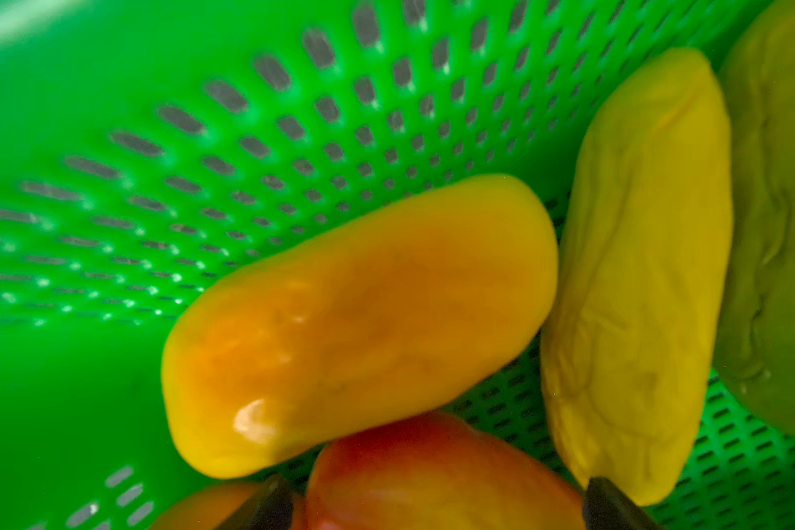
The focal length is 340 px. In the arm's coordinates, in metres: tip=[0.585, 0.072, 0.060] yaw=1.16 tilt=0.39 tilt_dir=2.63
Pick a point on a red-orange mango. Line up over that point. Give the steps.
Red-orange mango: pixel (437, 519)
Where the gripper would land: (445, 491)
Offset right in the image: about -0.003 m
Offset up in the image: about -0.001 m
Image right, in the arm's axes = (cos(yaw), sin(yaw)) = (cos(1.16), sin(1.16)) = (0.399, 0.917)
Image up, in the arm's axes = (-sin(yaw), cos(yaw)) = (-0.917, 0.399)
Move = offset right * image right + offset up * image up = -0.003 * (0.399, 0.917) + (-0.001) * (-0.917, 0.399) = (0.000, -0.003) m
New position = tip + move = (0.585, 0.072) + (0.000, -0.003) = (0.585, 0.069) m
Length of the move = sqrt(0.000^2 + (-0.003)^2) = 0.003 m
Lined up already (within 0.02 m)? 0.003 < 0.02, so yes
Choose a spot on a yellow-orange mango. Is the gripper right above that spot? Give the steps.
Yellow-orange mango: pixel (360, 322)
Where the gripper would land: (445, 491)
Offset right in the image: about -0.021 m
Offset up in the image: about 0.046 m
Image right, in the arm's axes = (cos(yaw), sin(yaw)) = (cos(1.16), sin(1.16)) = (0.399, 0.917)
Image up, in the arm's axes = (-sin(yaw), cos(yaw)) = (-0.917, 0.399)
Move = offset right * image right + offset up * image up = -0.021 * (0.399, 0.917) + 0.046 * (-0.917, 0.399) = (-0.051, -0.001) m
New position = tip + move = (0.585, 0.072) + (-0.051, -0.001) = (0.534, 0.071) m
Length of the move = sqrt((-0.051)^2 + (-0.001)^2) = 0.051 m
Lined up (within 0.02 m)? 0.051 >= 0.02, so no
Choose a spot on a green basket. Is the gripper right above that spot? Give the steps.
Green basket: pixel (136, 154)
Where the gripper would land: (445, 491)
Offset right in the image: about -0.060 m
Offset up in the image: about 0.078 m
Image right, in the arm's axes = (cos(yaw), sin(yaw)) = (cos(1.16), sin(1.16)) = (0.399, 0.917)
Image up, in the arm's axes = (-sin(yaw), cos(yaw)) = (-0.917, 0.399)
Move = offset right * image right + offset up * image up = -0.060 * (0.399, 0.917) + 0.078 * (-0.917, 0.399) = (-0.095, -0.024) m
New position = tip + move = (0.585, 0.072) + (-0.095, -0.024) = (0.490, 0.048) m
Length of the move = sqrt((-0.095)^2 + (-0.024)^2) = 0.098 m
Lined up (within 0.02 m)? 0.098 >= 0.02, so no
